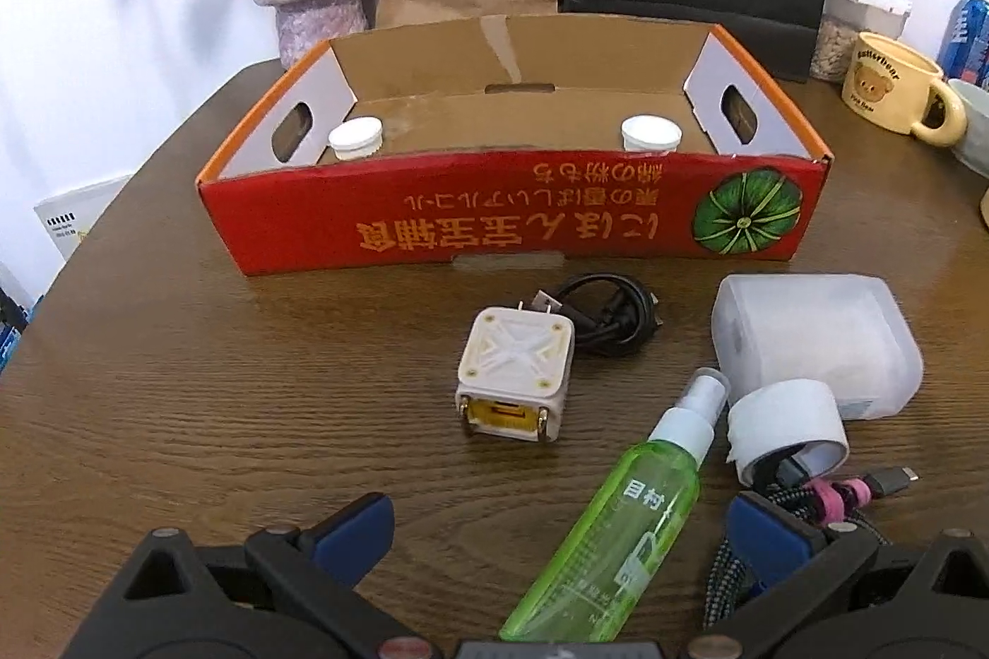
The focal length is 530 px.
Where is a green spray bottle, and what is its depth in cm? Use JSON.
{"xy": [598, 573], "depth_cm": 15.3}
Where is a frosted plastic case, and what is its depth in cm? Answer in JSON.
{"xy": [838, 330], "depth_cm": 20.1}
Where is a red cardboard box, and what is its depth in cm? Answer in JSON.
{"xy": [500, 114], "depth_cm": 37.9}
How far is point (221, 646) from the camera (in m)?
0.05
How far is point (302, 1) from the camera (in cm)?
40.4
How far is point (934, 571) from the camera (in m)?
0.07
